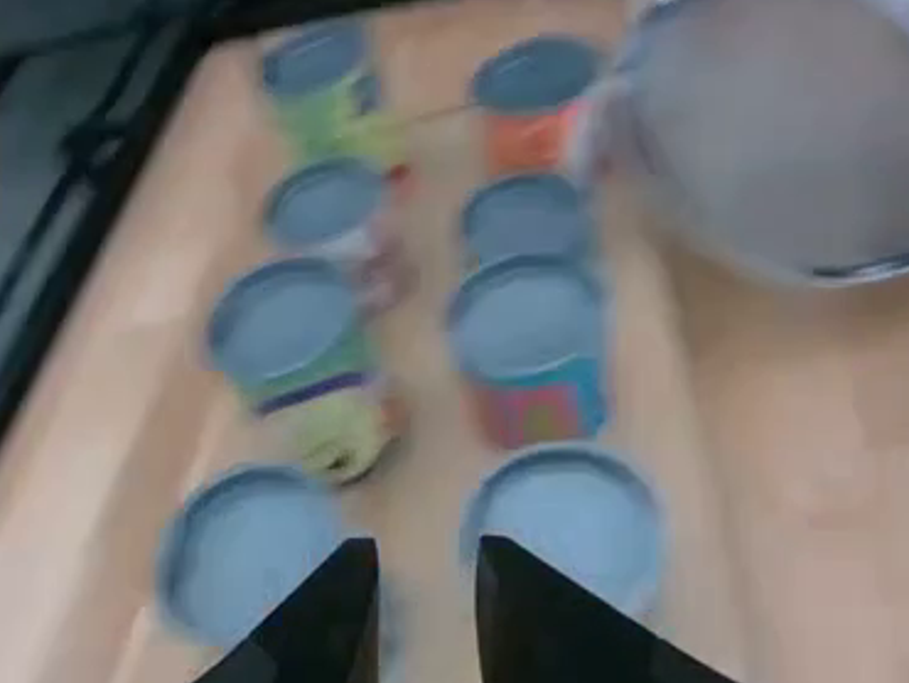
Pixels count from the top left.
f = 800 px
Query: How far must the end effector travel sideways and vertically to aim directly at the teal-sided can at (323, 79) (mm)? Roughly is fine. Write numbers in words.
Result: twenty-five millimetres to the left; eighty-five millimetres up
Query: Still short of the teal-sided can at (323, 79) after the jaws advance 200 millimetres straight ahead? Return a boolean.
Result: true
